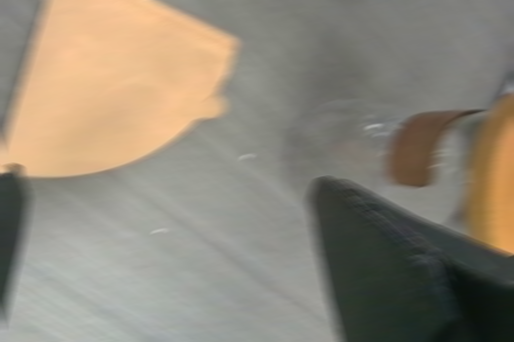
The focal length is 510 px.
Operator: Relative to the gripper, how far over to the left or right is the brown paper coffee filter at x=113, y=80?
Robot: 0.033 metres left
